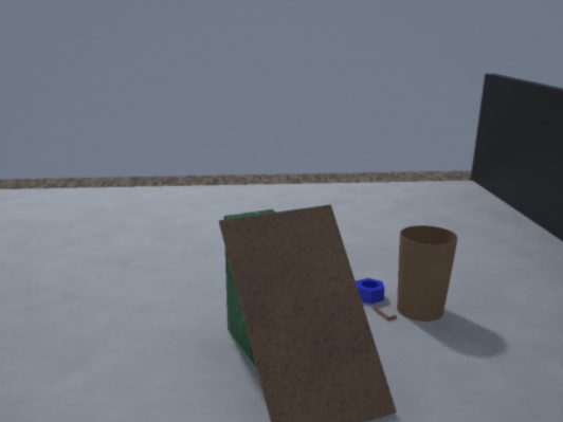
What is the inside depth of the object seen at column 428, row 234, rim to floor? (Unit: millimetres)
about 107 millimeters
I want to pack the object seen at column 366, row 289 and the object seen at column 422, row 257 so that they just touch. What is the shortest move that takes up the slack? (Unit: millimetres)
about 20 millimeters
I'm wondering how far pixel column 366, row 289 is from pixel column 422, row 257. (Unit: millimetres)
about 108 millimeters
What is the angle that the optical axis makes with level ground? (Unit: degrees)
about 18°
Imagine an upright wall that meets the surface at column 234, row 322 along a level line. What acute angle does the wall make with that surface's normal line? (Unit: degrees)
about 90°
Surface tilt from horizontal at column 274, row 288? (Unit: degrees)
about 50°
